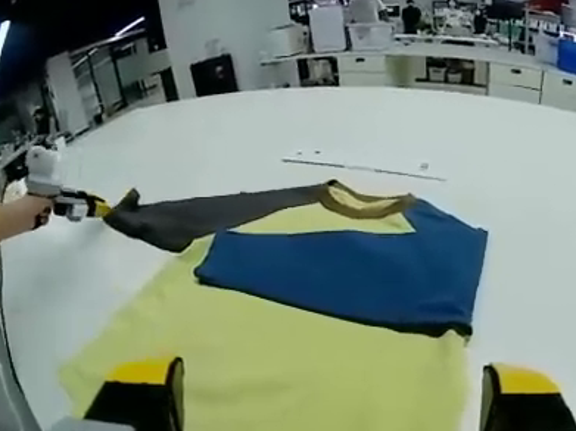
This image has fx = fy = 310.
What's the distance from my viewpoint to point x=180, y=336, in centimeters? I'd estimate 27.9 centimeters.
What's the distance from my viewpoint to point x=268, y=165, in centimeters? I'd estimate 57.1 centimeters.
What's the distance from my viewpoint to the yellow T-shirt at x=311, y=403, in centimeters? I'd estimate 20.2 centimeters.
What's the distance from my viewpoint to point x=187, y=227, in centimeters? I'd estimate 43.1 centimeters.
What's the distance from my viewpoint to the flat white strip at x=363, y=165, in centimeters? I'd estimate 50.2 centimeters.
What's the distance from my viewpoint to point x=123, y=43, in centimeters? I'd estimate 464.0 centimeters.
